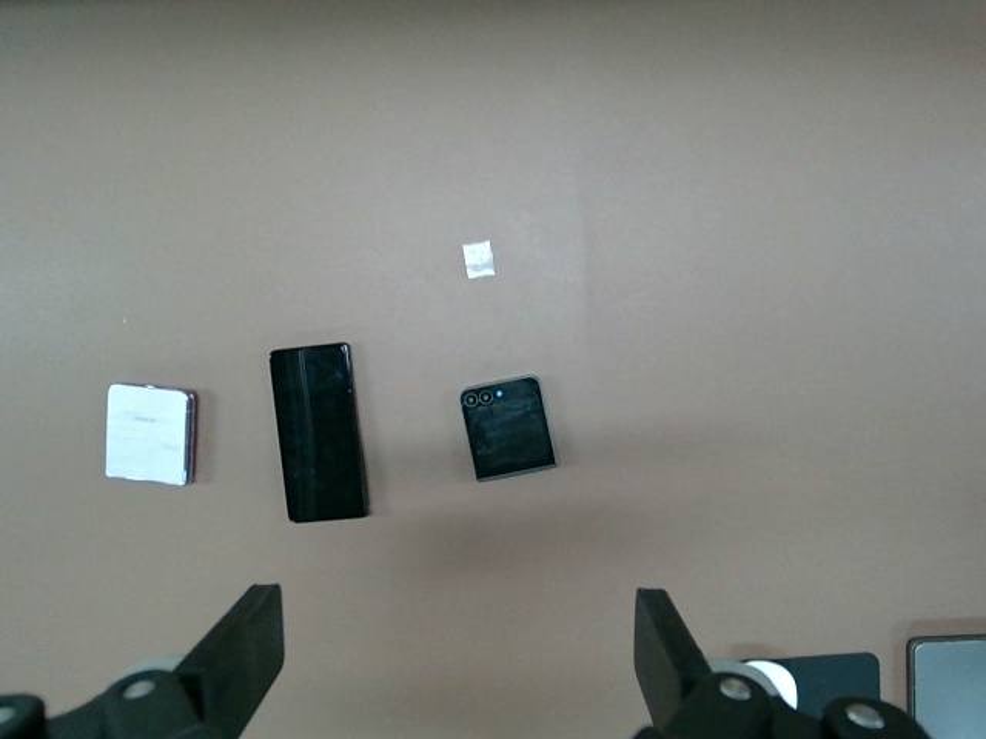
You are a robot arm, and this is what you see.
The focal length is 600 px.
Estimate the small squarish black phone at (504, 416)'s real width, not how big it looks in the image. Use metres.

It's about 0.068 m across.

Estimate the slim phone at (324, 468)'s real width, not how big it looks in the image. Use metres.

It's about 0.070 m across.

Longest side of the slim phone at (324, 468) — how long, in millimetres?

Approximately 154 mm.

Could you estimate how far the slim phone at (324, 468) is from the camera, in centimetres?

Around 52.5 cm.

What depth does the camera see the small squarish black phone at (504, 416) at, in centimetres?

Close to 51.7 cm.

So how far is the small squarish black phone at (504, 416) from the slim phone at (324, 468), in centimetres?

16.5 cm

